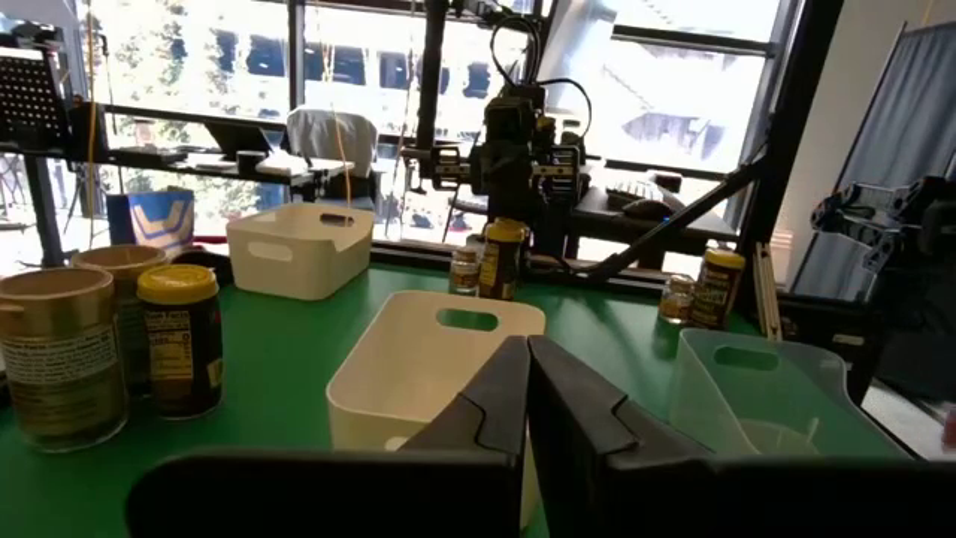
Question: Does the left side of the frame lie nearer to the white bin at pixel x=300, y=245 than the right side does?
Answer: Yes

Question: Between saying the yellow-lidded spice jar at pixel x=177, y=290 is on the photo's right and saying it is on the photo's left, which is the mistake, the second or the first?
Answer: The first

